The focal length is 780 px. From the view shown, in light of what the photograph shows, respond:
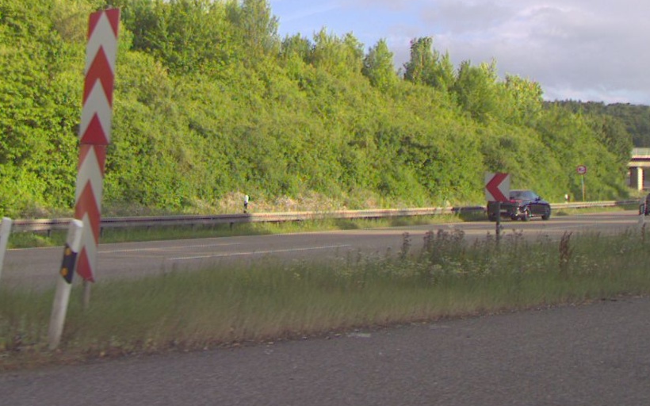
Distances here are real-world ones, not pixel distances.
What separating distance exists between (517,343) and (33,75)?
2466 centimetres

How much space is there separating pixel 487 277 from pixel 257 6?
4860 centimetres

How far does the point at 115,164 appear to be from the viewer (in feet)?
99.8

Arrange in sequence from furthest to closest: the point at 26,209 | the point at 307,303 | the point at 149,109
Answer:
the point at 149,109, the point at 26,209, the point at 307,303

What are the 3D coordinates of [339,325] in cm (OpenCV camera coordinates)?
(11, 106, 727)

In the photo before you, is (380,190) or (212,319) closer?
(212,319)

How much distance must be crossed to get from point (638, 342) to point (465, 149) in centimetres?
5106

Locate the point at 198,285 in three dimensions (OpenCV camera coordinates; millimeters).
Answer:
(-1278, 798, 7824)

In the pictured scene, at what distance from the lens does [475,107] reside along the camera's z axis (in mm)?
76504

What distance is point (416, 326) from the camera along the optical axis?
24.7ft

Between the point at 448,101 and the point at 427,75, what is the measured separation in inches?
396

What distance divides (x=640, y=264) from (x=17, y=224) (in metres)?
16.5

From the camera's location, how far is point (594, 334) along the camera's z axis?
24.9 feet

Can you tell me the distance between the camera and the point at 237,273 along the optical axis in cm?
829

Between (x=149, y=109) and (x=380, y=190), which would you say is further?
(x=380, y=190)

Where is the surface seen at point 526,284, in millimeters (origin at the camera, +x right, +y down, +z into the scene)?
(2251, 881, 9595)

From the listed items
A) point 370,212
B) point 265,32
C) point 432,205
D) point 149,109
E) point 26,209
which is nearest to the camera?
point 26,209

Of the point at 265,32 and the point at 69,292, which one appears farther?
the point at 265,32

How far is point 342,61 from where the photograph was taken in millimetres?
62784

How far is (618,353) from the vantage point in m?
6.79

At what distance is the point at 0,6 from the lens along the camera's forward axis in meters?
37.0

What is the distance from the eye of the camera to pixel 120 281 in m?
8.10

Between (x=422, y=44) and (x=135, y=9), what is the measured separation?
39.8 meters
